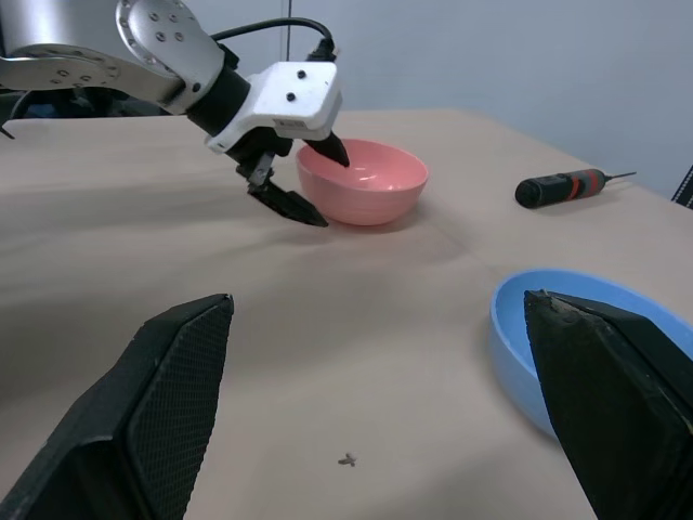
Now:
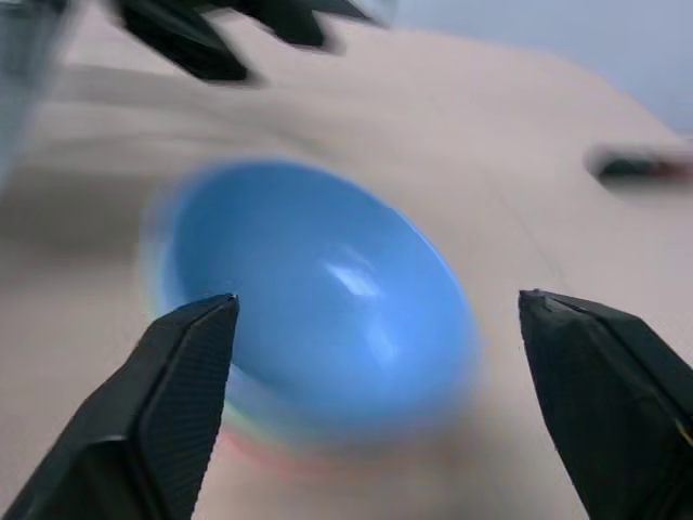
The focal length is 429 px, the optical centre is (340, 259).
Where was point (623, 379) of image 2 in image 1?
on the gripper
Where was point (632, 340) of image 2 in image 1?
on the gripper
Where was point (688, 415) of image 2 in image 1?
on the gripper
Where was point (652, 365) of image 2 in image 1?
on the gripper
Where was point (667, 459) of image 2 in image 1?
on the gripper
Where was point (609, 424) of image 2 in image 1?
on the gripper
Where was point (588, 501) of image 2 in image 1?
on the gripper
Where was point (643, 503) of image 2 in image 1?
on the gripper
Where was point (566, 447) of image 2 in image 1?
on the gripper
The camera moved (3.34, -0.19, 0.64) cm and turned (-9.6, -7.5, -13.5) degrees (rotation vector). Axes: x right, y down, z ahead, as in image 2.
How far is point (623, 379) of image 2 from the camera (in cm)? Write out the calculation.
Same point in image 1: it moves with the camera, so can't triangulate
Depth ≈ 6.5 cm
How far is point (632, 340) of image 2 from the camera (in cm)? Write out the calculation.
Same point in image 1: it moves with the camera, so can't triangulate
Depth ≈ 6.9 cm
